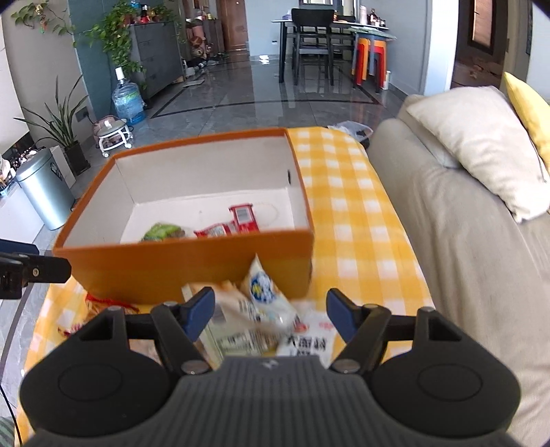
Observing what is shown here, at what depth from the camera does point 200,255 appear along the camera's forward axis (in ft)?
0.732

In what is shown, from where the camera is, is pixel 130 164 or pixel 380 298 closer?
pixel 380 298

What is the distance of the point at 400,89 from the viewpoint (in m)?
2.000

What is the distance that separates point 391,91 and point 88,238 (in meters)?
2.831

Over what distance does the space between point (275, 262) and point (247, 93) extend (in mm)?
2394

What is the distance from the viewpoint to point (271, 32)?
11.035ft

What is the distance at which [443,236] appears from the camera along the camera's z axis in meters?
0.415

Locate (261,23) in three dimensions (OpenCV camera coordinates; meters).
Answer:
(-0.181, -3.503, 3.266)

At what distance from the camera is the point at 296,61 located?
228.6 centimetres

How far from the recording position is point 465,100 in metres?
0.430

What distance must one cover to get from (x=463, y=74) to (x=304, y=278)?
3320mm

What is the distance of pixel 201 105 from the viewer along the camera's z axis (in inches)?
81.30

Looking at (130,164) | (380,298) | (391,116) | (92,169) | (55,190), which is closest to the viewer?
(380,298)

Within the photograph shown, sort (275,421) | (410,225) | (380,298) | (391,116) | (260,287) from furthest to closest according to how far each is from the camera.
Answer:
(391,116) > (410,225) > (380,298) > (260,287) > (275,421)

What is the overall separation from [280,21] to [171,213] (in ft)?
8.619

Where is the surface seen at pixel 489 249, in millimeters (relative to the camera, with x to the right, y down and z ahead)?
(376, 30, 328)

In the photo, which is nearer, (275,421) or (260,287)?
(275,421)

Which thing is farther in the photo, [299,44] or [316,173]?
[299,44]

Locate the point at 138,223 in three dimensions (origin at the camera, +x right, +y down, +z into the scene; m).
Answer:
(-0.228, -0.015, 0.397)

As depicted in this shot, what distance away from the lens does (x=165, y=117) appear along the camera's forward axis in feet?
6.391

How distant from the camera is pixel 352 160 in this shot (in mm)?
492

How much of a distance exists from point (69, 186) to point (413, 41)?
291.6cm

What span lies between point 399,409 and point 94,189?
40.0cm
